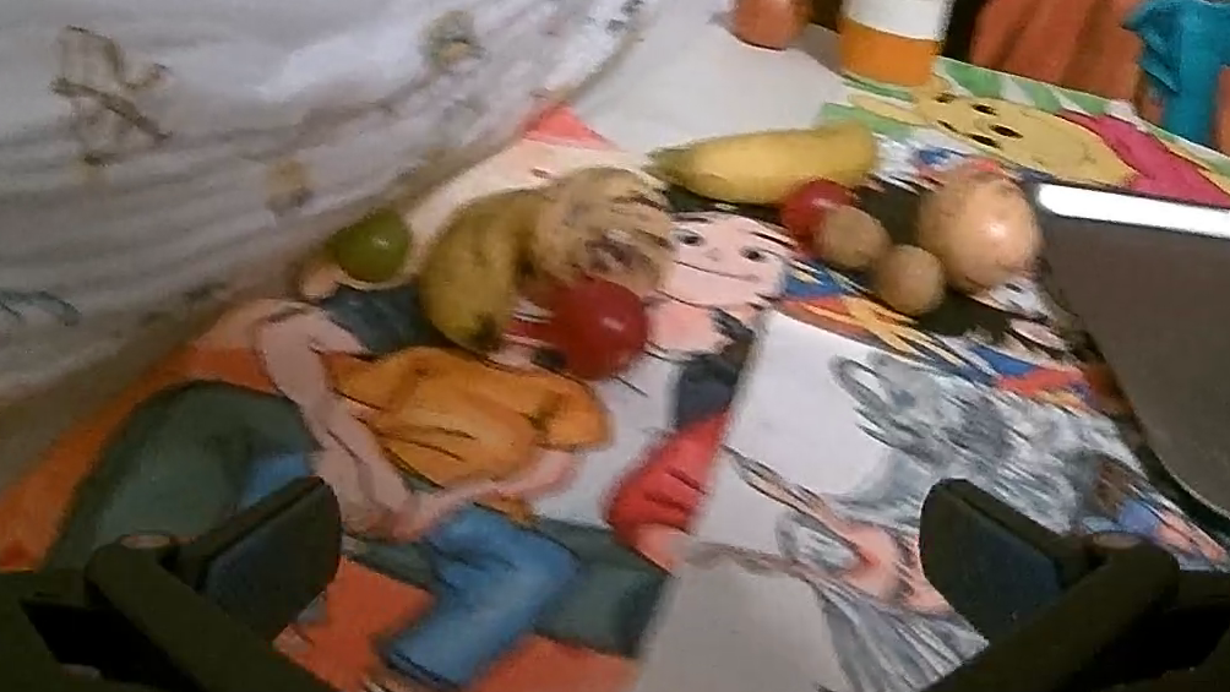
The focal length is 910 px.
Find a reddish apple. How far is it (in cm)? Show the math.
Location: (769, 9)
Opposite edges: (732, 0), (807, 23)
Size in the image = √((807 - 732)² + (23 - 0)²) = 78 px
Physical size ≈ 6.3 cm
Distance = focal length · physical size / size in the image = 910 · 6.3 / 78 = 73.5 cm
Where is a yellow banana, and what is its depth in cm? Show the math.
Location: (763, 162)
Opposite edges: (762, 131), (771, 209)
Size in the image = √((771 - 762)² + (209 - 131)²) = 79 px
Physical size ≈ 3.7 cm
Distance = focal length · physical size / size in the image = 910 · 3.7 / 79 = 42.6 cm
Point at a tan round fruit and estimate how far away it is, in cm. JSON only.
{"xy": [978, 230], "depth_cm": 35.6}
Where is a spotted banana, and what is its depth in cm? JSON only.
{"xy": [485, 262], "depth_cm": 28.2}
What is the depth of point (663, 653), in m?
0.187
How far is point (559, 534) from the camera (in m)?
0.219
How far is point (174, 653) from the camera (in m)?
0.069
